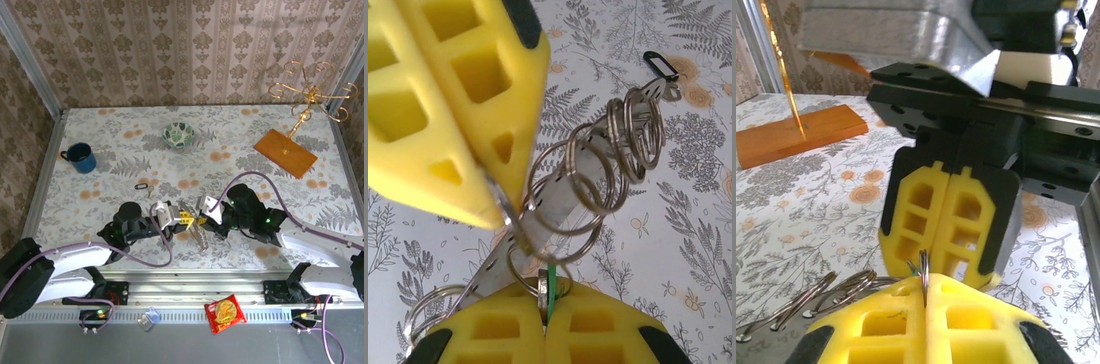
Check whether the distance from the camera to point (582, 337) is below 0.03 m. Write 1 for yes and 0 for no. Answer: 0
Is the green key seen at (554, 285) nearer than 0.1 m to the camera or not? Write 1 for yes and 0 for no. Answer: 1
From point (595, 272), how far is the green key seen at (554, 285)? A rough figure will do. Answer: 0.14 m
Point (397, 258) to point (582, 337), how far? A rough figure will do. Answer: 0.19 m
Depth reading at point (477, 153)? A rough figure will do. Answer: 0.06 m
If you measured straight from point (379, 351) to point (630, 280) with a ruler, what would you get? A rough figure will do. Answer: 0.17 m
Guess how far point (379, 351) is from the lens. A rough figure will do. Answer: 0.18 m
Please report the distance between the lens and point (397, 258). A rough figure will do. Answer: 0.21 m
